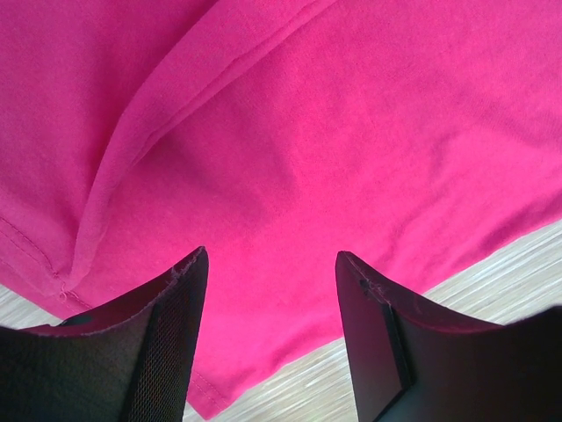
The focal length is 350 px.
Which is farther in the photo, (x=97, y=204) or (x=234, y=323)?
(x=234, y=323)

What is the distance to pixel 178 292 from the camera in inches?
4.07

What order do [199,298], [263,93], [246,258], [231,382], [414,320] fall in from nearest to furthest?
[414,320]
[199,298]
[263,93]
[246,258]
[231,382]

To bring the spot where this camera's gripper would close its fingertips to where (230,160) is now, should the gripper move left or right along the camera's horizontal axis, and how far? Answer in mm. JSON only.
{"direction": "left", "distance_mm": 22}

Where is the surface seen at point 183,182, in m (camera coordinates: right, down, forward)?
(-0.049, -0.015, 0.171)

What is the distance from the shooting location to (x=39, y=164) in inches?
5.96

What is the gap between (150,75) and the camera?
13.0cm

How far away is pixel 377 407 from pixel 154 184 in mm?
134

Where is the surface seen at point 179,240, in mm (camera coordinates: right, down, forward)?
(-56, 15, 189)

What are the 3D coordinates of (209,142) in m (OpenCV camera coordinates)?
(-0.034, -0.033, 0.164)

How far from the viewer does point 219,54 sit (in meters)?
0.135

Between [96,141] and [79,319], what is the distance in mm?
97

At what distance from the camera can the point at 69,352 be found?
0.049m

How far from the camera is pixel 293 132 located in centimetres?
17.1

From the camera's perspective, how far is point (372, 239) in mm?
221

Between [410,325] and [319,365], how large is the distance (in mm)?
236

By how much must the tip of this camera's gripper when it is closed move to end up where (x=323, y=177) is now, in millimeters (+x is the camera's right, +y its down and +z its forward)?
(26, -38, 39)

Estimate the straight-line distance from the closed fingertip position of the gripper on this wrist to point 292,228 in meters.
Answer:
0.054

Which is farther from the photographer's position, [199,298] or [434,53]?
[434,53]

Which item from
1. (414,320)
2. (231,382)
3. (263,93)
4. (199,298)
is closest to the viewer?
(414,320)

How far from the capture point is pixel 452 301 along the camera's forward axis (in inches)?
10.93

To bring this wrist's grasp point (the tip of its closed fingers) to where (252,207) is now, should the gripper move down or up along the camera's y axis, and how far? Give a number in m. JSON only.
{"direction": "up", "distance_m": 0.021}

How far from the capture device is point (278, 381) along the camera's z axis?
282 millimetres

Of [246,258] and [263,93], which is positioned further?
[246,258]

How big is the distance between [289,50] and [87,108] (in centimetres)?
8.9

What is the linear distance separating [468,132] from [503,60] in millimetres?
39

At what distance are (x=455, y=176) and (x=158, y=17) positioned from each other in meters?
0.180
